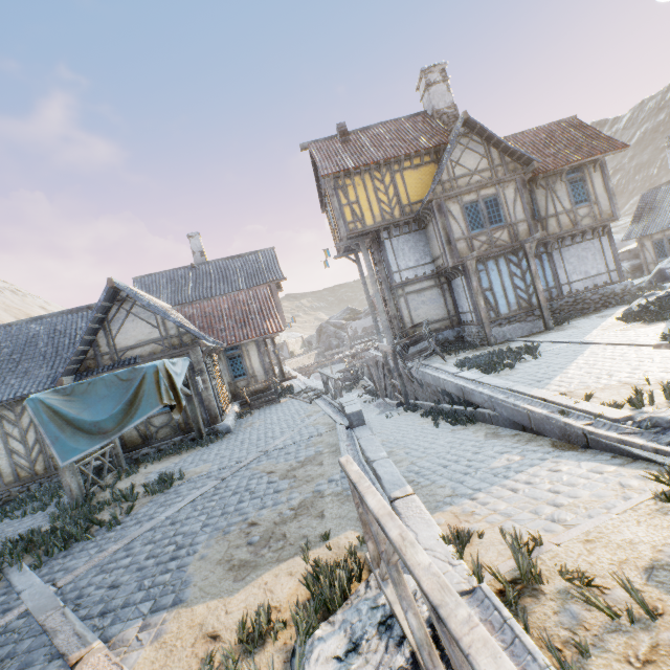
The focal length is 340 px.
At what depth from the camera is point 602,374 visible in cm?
755

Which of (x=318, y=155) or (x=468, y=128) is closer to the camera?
(x=468, y=128)

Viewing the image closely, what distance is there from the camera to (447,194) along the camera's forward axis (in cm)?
1503

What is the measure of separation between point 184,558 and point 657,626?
5.30 m

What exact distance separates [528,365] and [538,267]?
29.8 feet

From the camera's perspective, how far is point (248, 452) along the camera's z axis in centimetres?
926

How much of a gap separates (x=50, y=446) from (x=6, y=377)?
5.94 metres

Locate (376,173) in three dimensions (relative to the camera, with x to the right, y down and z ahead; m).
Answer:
(2.06, -8.06, 16.70)

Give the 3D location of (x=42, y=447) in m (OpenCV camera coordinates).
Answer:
(-10.29, 3.96, 11.78)

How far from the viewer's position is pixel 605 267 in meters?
16.6

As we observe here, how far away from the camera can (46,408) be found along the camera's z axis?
8.37 meters

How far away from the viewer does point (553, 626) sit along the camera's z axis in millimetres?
2443

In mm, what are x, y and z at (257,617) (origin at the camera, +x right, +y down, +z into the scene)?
(-762, 2757, 3273)

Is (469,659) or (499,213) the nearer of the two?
(469,659)

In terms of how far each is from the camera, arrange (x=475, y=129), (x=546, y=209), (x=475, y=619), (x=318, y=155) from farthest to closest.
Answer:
1. (x=318, y=155)
2. (x=546, y=209)
3. (x=475, y=129)
4. (x=475, y=619)

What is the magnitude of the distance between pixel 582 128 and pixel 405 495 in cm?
2127

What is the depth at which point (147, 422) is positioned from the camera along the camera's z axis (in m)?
12.1

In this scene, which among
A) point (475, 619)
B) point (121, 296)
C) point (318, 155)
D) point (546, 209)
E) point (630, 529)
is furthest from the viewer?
point (318, 155)

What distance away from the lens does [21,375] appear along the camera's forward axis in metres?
12.0

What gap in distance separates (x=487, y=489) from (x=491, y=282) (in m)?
12.4

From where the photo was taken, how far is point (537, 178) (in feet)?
51.5

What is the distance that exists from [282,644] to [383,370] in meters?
20.6

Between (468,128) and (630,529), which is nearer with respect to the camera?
(630,529)
